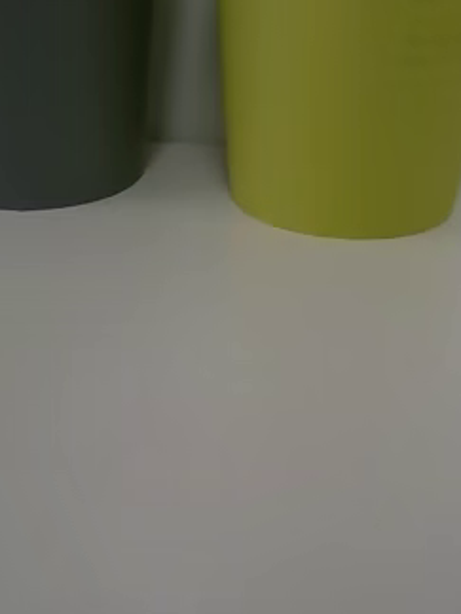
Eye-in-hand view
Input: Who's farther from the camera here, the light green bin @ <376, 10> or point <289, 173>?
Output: point <289, 173>
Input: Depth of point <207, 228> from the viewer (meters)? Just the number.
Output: 0.486
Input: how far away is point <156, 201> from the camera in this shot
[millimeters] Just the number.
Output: 523
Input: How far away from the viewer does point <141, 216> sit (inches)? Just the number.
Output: 19.6
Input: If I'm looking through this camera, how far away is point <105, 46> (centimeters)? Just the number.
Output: 47.1
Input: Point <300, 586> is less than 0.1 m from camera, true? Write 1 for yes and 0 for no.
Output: 0
